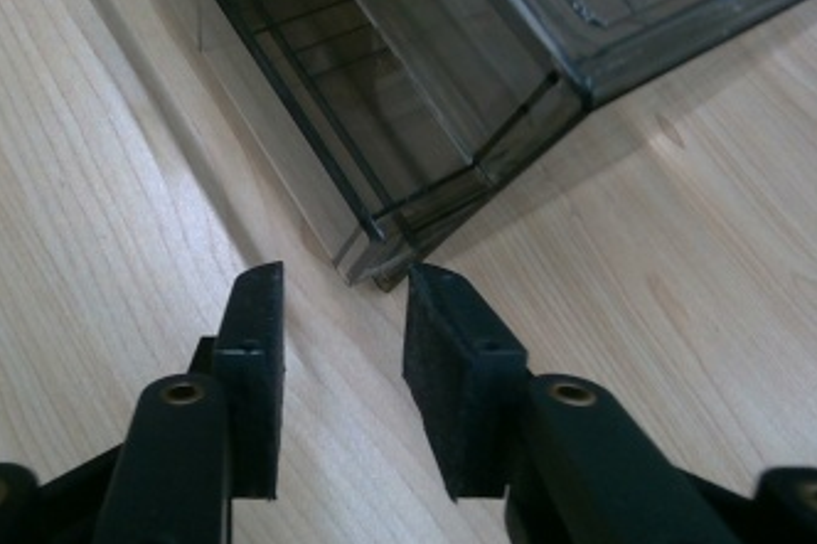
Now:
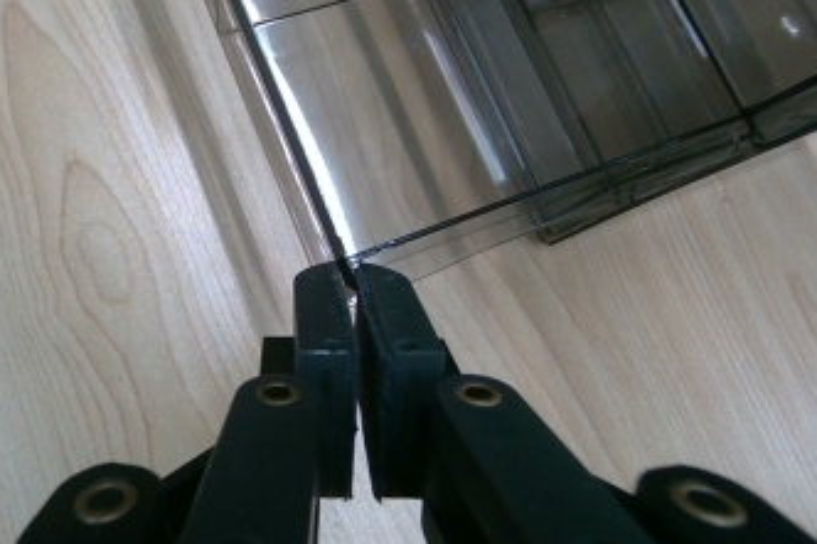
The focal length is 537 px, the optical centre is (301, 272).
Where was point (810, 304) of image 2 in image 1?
[673, 303]
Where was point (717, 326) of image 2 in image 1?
[579, 343]
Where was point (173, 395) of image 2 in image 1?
hidden
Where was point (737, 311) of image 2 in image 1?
[598, 324]
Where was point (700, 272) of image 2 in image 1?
[555, 290]
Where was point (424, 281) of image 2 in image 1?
hidden
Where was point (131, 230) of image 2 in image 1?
out of view
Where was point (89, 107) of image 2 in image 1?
out of view
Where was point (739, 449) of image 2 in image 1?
hidden
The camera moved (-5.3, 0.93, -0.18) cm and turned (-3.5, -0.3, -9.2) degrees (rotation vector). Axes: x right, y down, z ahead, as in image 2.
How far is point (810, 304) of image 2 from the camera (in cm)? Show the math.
In image 1: (673, 303)
Lens distortion: small
Without the rotation = (673, 303) rotated by (3.5, 0.3, 9.2) degrees = (668, 330)
Parallax in x = 668 − 810 = -142 px
Pixels from centre = 668 − 301 = 367 px
Depth = (focal length × move right − pixels from centre × move ahead) / parallax = (537 × (-5.3) − 367 × (-0.18)) / (-142) = (-2846.1 − (-66.06)) / (-142) = -2780.04 / (-142) = 19.6 cm
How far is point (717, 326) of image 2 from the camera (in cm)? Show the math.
In image 1: (579, 343)
Lens distortion: small
Without the rotation = (579, 343) rotated by (3.5, 0.3, 9.2) degrees = (568, 354)
Parallax in x = 568 − 717 = -149 px
Pixels from centre = 568 − 301 = 267 px
Depth = (focal length × move right − pixels from centre × move ahead) / parallax = (537 × (-5.3) − 267 × (-0.18)) / (-149) = (-2846.1 − (-48.06)) / (-149) = -2798.04 / (-149) = 18.8 cm
